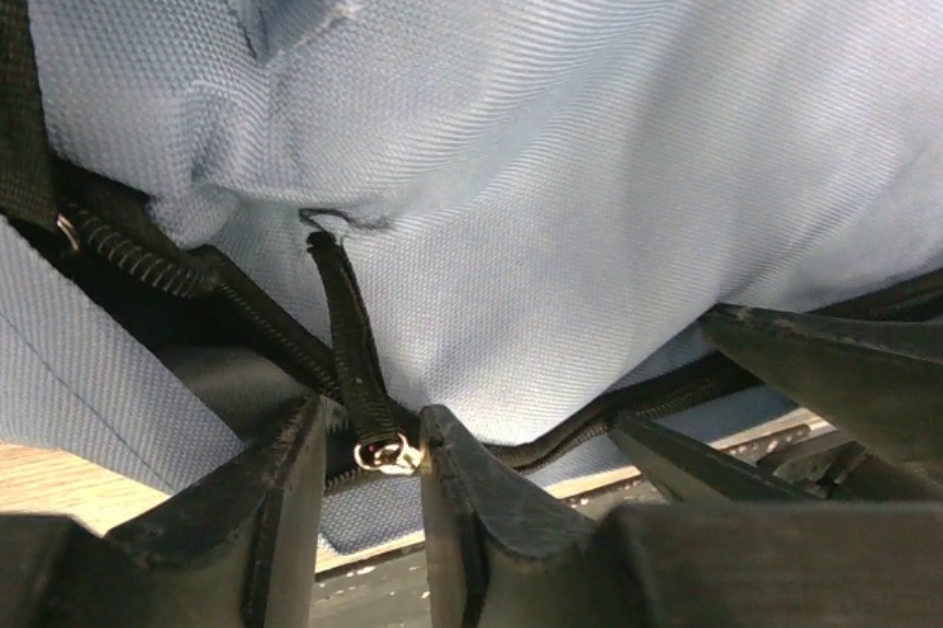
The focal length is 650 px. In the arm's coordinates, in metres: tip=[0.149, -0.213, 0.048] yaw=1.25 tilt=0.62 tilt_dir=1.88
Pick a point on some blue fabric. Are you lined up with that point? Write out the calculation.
Blue fabric: at (616, 148)
Where the gripper would land if lowered straight down: (368, 415)
Offset right in the image: about 0.061 m
Offset up in the image: about 0.053 m
Image right, in the arm's axes = (cos(yaw), sin(yaw)) = (cos(1.25), sin(1.25)) = (0.315, 0.949)
Image up, in the arm's axes = (-sin(yaw), cos(yaw)) = (-0.949, 0.315)
Move = offset right * image right + offset up * image up = 0.061 * (0.315, 0.949) + 0.053 * (-0.949, 0.315) = (-0.031, 0.075) m
Goal = tip + move = (0.149, -0.213) + (-0.031, 0.075) = (0.118, -0.138) m
Length of the move = sqrt((-0.031)^2 + 0.075^2) = 0.081 m
Lined up (within 0.02 m)? 0.081 >= 0.02, so no
